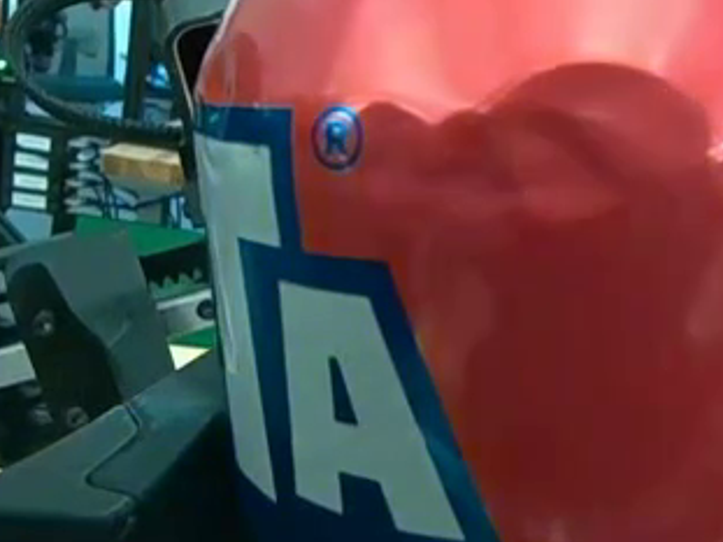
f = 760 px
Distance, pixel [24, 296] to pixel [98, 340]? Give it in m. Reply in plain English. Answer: Taking depth into account, pixel [24, 296] and pixel [98, 340] are 0.02 m apart.
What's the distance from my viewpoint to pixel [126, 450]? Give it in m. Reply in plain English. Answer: Pixel [126, 450] appears at a camera distance of 0.07 m.
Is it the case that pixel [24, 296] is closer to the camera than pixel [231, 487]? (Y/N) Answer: N.
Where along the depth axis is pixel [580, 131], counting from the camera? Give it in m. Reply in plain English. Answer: Pixel [580, 131] has a depth from the camera of 0.05 m.
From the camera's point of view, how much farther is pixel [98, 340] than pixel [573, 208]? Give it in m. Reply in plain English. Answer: The difference in camera distance, pixel [98, 340] minus pixel [573, 208], is 0.14 m.
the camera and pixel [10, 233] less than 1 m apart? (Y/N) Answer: Y.
